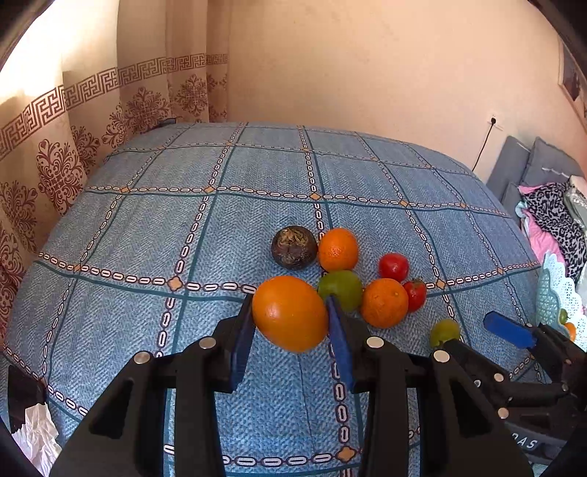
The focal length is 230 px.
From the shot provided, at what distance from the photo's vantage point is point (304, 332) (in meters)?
0.101

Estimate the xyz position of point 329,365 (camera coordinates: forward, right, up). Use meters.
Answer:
(0.140, 0.026, -0.086)

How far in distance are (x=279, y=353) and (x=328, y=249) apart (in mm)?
88

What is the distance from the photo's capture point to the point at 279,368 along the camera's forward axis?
0.450ft

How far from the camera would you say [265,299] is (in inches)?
4.03

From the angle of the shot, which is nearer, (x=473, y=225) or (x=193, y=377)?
(x=193, y=377)

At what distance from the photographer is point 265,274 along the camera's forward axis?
0.188 metres

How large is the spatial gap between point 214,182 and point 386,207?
0.222 meters

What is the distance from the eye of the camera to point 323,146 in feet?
1.246

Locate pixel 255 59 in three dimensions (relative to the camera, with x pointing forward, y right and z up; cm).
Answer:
(76.9, -16.5, 83.4)

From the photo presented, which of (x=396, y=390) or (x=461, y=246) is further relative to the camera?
(x=461, y=246)

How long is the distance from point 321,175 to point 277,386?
0.848 ft

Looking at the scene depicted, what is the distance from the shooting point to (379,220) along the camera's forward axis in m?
0.254

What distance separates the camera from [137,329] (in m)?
0.135

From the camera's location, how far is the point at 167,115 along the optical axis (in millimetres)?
463

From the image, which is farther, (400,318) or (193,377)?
(400,318)

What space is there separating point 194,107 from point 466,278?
80.8 cm

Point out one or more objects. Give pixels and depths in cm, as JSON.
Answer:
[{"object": "large smooth orange fruit", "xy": [289, 313], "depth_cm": 9.9}, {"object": "larger orange mandarin", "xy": [383, 302], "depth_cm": 15.0}, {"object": "small orange mandarin", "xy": [338, 248], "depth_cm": 17.7}, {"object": "round green fruit", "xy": [343, 289], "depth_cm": 15.4}, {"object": "dark wrinkled round fruit", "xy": [294, 247], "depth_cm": 18.5}]
